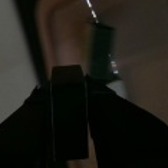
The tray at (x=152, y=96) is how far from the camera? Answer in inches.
About 10.1 inches.
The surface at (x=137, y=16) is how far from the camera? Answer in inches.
About 9.2 inches.
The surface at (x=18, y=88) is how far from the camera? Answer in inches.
About 8.8 inches.
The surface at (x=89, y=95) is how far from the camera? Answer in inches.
About 4.6 inches.
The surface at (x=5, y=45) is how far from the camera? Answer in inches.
About 8.3 inches.
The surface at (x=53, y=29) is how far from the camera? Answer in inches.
About 8.6 inches.
